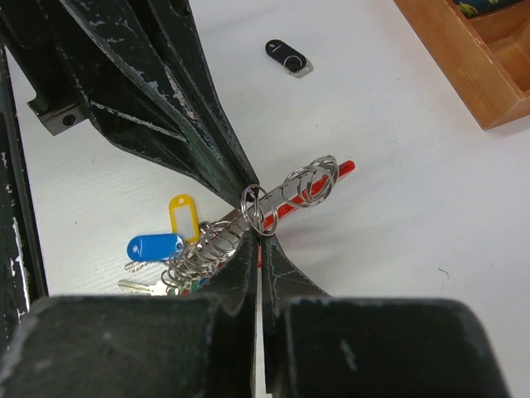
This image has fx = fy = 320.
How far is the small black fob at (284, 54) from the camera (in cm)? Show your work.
Actual span ≈ 5.4 cm
Endpoints: (268, 40), (307, 73)
Span in pixels = sqrt((307 - 268)^2 + (73 - 40)^2) = 51 px
Depth = focal length * actual span / span in pixels = 320 * 5.4 / 51 = 33.9 cm
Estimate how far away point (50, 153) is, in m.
0.300
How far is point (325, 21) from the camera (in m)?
0.348
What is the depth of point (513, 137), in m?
0.301
